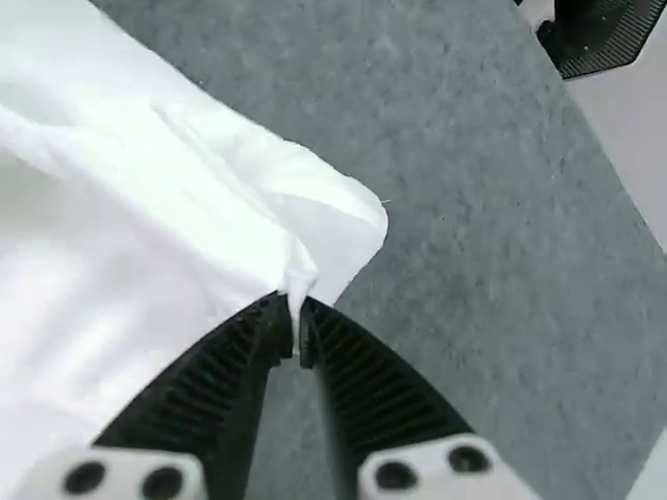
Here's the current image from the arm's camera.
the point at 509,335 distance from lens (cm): 36.4
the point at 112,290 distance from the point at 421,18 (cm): 25.0
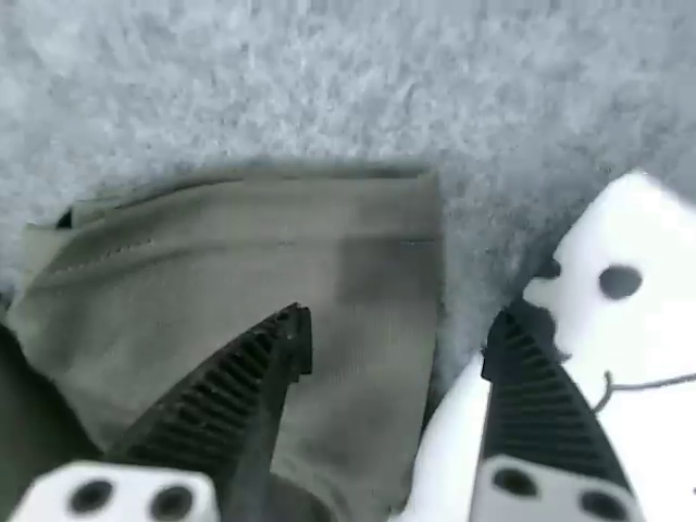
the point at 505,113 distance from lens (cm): 11.2
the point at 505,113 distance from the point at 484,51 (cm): 1.4
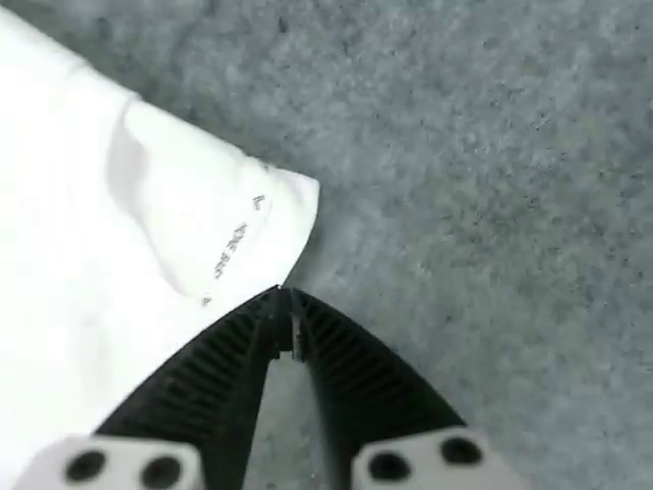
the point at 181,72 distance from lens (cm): 15.2
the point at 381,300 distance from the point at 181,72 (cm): 11.4
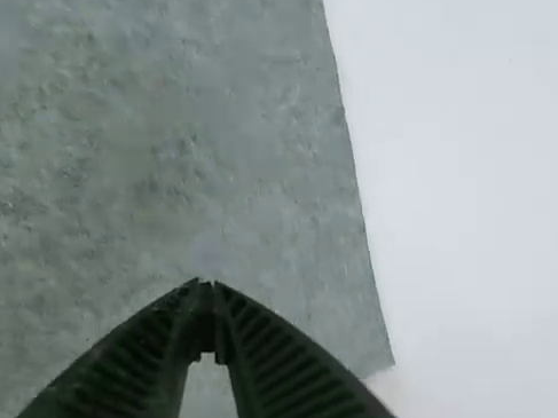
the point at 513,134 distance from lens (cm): 41.6
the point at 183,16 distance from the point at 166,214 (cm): 14.9
